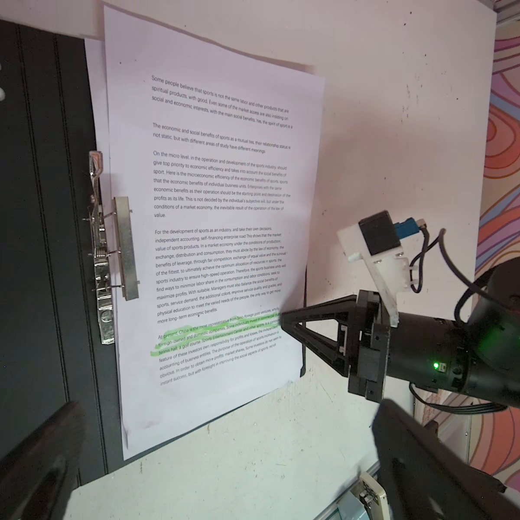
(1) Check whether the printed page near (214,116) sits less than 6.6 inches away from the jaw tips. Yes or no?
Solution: no
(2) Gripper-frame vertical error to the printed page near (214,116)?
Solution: up: 3.0 inches
